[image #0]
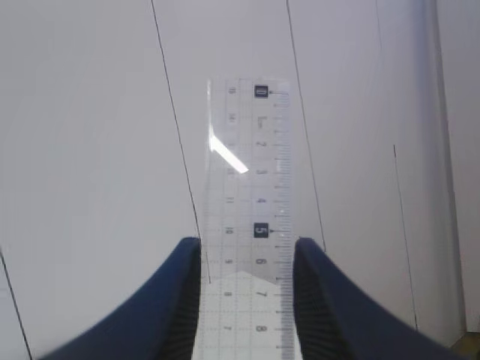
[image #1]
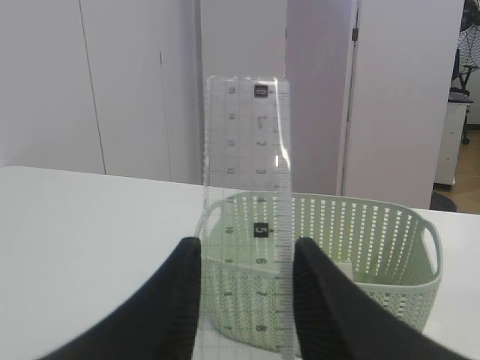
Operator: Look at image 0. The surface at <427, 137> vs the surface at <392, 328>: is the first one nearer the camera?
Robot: no
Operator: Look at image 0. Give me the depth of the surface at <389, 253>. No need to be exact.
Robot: around 1.3 m
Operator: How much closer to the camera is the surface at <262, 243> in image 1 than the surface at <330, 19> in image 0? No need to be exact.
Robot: 1.0 m
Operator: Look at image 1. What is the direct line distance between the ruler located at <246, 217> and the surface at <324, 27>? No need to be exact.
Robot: around 1.5 m
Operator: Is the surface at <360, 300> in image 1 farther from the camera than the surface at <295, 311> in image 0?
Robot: no
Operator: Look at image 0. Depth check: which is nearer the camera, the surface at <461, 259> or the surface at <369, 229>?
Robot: the surface at <369, 229>
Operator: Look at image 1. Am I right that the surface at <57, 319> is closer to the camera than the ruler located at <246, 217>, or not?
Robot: no
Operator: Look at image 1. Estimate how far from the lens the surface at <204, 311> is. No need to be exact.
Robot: around 0.1 m
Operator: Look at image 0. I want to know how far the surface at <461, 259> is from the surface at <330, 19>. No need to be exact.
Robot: around 1.1 m
